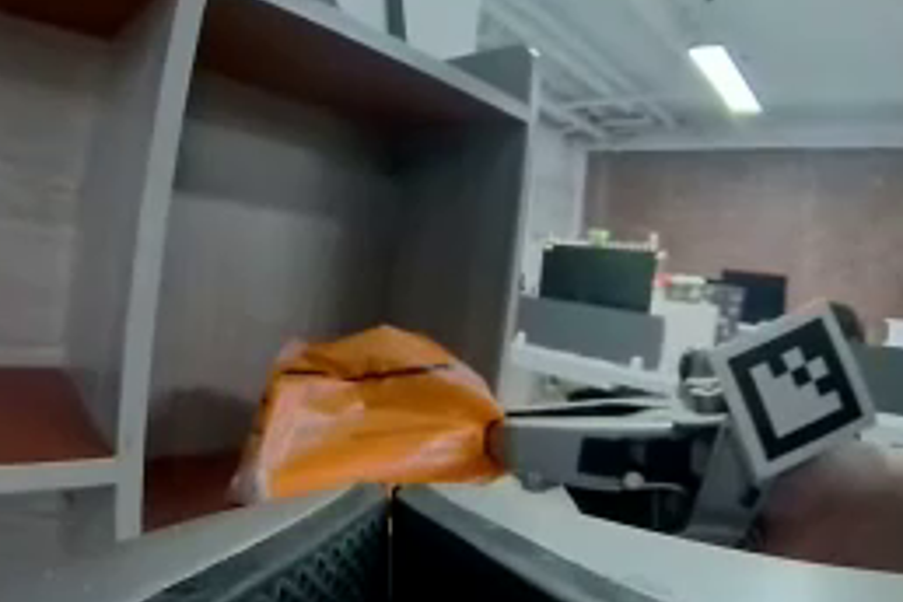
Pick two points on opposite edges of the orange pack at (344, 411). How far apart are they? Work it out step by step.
Real size ≈ 13.2 cm
Opposite edges: (257, 420), (490, 398)
Apparent size = √((490 - 257)² + (420 - 398)²) = 234 px
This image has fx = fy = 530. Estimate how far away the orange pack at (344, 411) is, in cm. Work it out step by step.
Depth = focal length · real size / apparent size = 530 · 13.2 / 234 = 29.9 cm
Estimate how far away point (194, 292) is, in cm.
34.5
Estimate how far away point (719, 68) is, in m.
2.86
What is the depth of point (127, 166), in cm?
21.8
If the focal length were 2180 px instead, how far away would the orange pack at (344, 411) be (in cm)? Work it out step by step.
Depth = focal length · real size / apparent size = 2180 · 13.2 / 234 = 123.0 cm
